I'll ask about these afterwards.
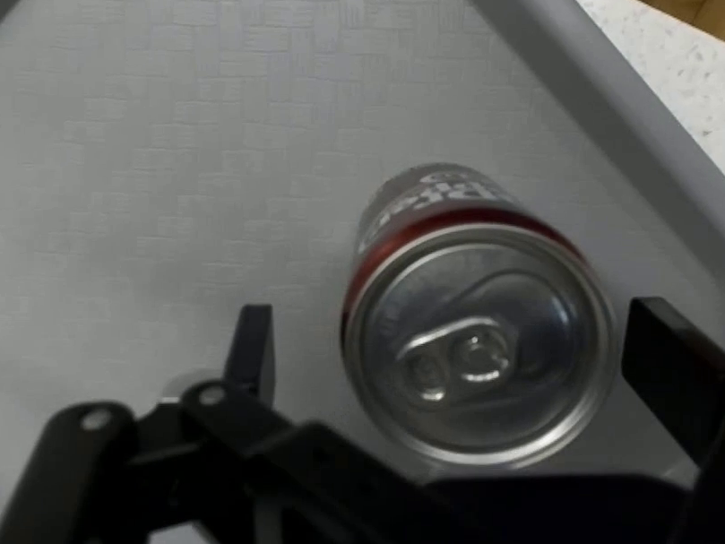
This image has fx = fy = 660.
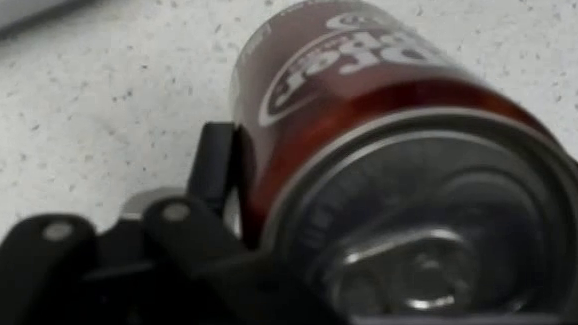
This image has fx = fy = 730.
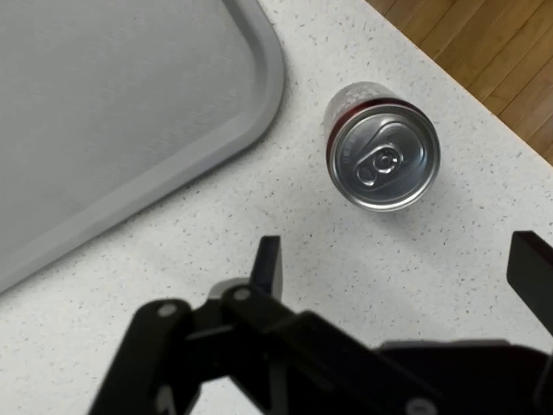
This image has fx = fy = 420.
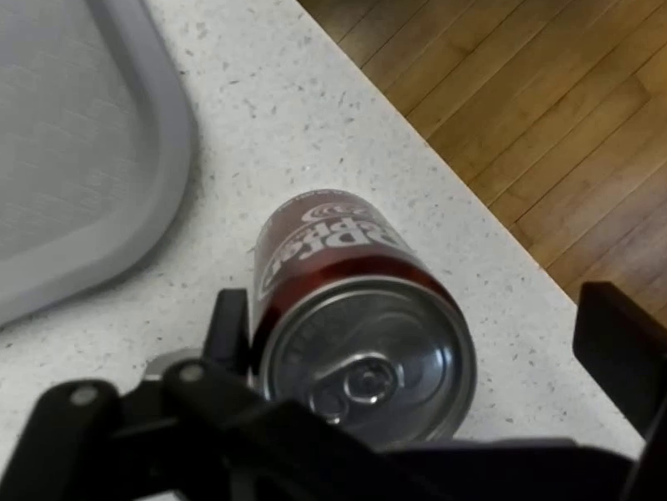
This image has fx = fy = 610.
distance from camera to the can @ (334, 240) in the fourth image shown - 0.166 metres
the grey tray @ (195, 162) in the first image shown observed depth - 0.243 metres
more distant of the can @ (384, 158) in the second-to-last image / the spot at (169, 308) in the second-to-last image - the can @ (384, 158) in the second-to-last image
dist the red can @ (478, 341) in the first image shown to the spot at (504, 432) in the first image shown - 0.024 metres
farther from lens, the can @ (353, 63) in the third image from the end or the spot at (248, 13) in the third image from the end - the spot at (248, 13) in the third image from the end
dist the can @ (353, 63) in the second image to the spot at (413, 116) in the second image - 0.024 metres
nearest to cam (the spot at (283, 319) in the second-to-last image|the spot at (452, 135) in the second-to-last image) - the spot at (283, 319) in the second-to-last image
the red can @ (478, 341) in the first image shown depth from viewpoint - 0.150 metres
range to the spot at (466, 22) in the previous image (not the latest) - 0.977 metres
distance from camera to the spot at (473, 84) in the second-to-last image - 1.020 metres
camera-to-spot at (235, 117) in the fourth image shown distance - 0.227 metres
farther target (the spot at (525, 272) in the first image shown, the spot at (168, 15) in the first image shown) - the spot at (168, 15) in the first image shown
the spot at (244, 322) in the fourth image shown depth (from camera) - 0.139 metres
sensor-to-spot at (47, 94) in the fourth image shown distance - 0.220 metres
